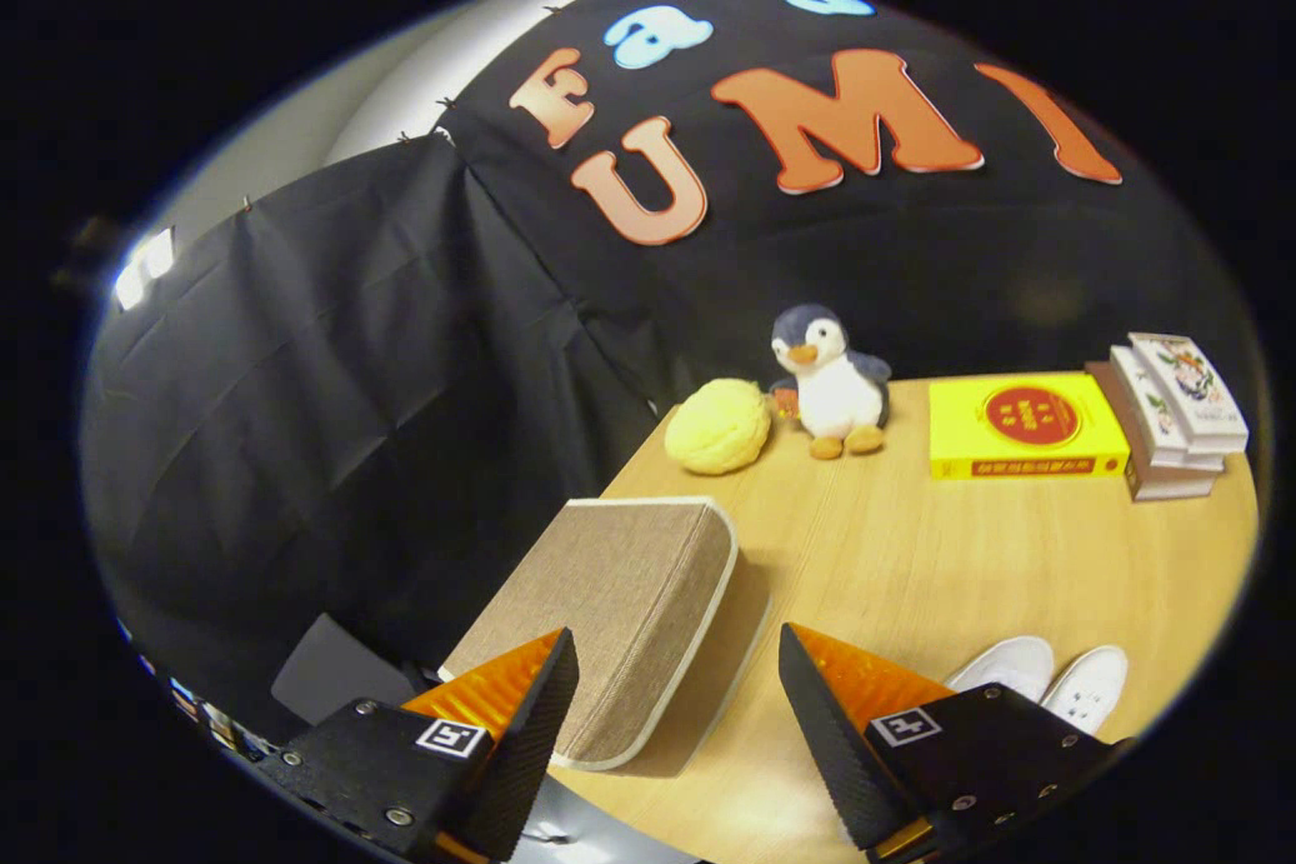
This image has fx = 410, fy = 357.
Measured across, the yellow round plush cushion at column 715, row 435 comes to 6 in.
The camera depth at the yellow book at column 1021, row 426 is 15 in.
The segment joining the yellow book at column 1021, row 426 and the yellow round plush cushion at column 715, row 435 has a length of 18 in.
